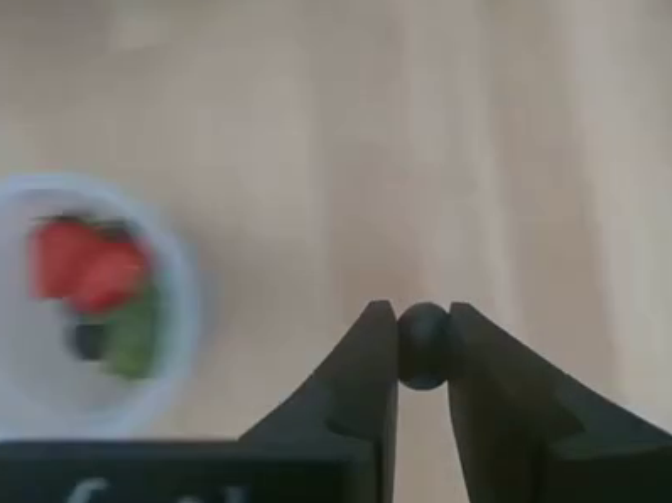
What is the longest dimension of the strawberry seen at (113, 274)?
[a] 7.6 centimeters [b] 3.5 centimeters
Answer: [b] 3.5 centimeters
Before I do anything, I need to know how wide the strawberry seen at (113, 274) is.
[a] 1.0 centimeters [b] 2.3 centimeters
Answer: [b] 2.3 centimeters
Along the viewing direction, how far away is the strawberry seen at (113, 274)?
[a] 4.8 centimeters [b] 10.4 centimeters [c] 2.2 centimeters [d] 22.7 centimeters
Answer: [d] 22.7 centimeters
